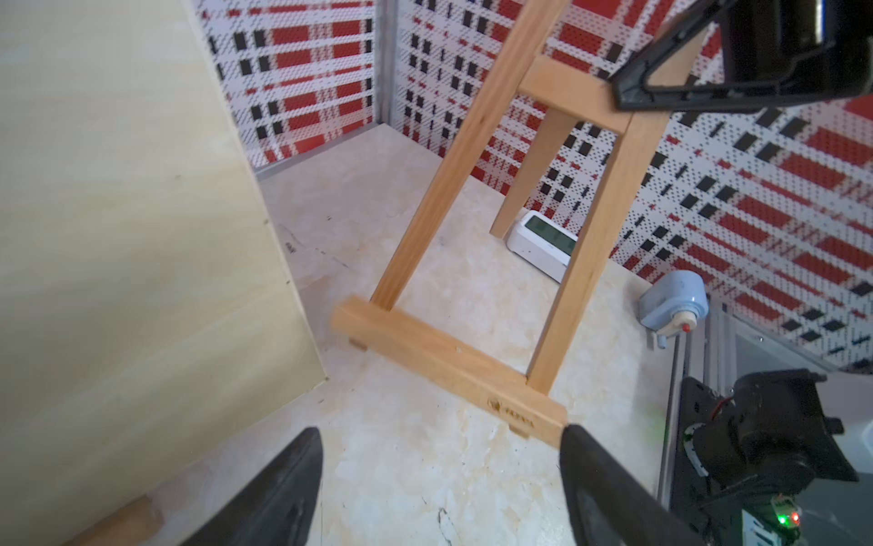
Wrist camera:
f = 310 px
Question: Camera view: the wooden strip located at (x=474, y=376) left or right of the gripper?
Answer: right

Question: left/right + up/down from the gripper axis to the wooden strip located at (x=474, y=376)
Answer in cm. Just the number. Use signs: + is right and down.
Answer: 2.4, 7.6

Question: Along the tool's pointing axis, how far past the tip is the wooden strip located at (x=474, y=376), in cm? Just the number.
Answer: 10.2

